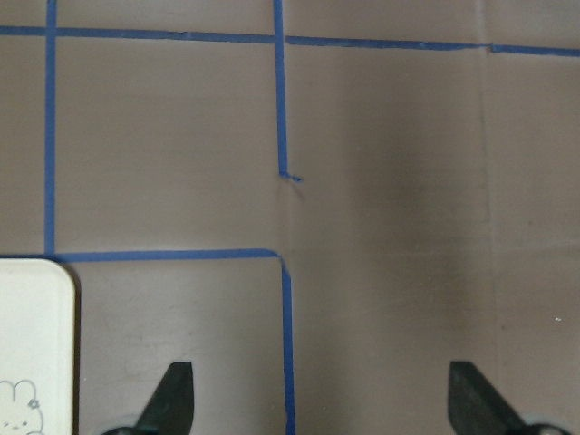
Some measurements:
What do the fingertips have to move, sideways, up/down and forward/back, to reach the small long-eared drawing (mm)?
Move the gripper 285 mm to the left, 166 mm down and 238 mm forward.
